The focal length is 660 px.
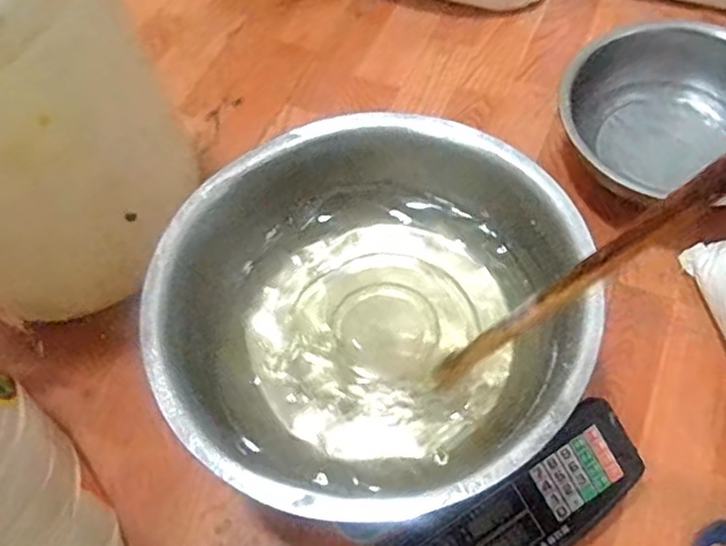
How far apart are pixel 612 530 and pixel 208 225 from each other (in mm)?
589

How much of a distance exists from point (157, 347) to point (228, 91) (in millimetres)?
646

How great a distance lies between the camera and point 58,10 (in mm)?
657

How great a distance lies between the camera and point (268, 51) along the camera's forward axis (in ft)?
3.96

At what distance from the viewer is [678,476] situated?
2.502 feet

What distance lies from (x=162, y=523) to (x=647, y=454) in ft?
2.00

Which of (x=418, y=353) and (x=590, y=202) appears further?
(x=590, y=202)

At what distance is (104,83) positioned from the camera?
73.2cm

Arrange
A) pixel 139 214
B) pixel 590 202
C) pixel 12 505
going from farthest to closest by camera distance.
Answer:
pixel 590 202 > pixel 139 214 > pixel 12 505

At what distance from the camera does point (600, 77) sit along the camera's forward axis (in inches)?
41.07

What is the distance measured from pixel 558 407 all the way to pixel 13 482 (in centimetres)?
57.6

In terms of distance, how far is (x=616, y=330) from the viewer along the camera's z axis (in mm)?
853

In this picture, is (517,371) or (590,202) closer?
(517,371)

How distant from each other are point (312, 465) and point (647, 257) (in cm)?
56.3

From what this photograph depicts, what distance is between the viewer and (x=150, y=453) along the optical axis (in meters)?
0.86

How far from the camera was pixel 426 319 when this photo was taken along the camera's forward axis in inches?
30.81

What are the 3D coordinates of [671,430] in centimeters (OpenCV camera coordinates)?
(39.4, 20.1, 79.5)

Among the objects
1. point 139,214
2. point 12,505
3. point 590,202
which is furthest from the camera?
point 590,202

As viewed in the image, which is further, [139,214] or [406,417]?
[139,214]

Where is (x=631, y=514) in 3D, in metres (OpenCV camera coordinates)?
(0.321, 0.288, 0.740)

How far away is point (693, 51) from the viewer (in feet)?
3.32

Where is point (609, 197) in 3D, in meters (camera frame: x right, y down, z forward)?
(0.385, -0.114, 1.000)

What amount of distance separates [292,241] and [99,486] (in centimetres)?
40.0
